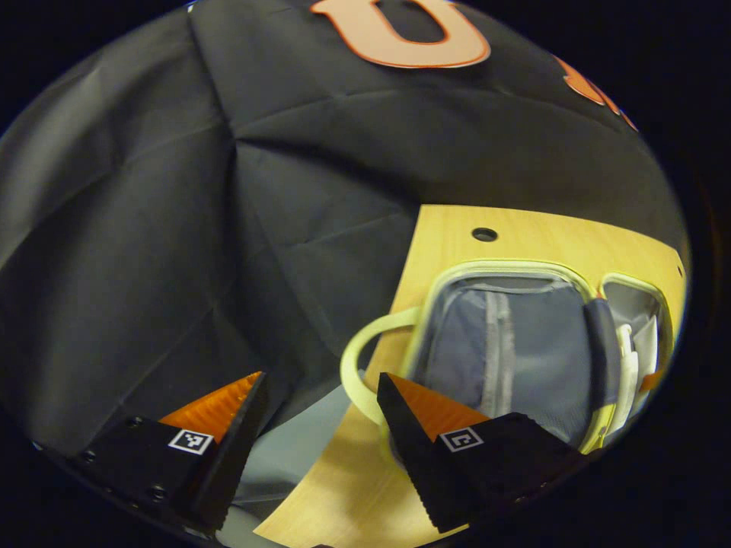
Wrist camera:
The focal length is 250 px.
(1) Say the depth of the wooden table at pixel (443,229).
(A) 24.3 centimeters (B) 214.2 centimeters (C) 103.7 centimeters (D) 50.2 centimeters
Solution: D
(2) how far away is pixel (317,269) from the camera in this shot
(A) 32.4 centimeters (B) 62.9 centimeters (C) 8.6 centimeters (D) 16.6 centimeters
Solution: B
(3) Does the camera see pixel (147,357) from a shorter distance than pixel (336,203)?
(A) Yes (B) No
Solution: A
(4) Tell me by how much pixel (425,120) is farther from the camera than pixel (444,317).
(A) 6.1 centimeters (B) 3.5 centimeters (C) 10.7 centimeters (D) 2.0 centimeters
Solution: C
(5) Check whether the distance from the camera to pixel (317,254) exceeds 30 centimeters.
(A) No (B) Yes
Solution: B
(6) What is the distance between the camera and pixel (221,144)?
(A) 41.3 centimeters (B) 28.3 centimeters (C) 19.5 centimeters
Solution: A
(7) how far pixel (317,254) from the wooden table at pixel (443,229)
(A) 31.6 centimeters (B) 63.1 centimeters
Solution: A
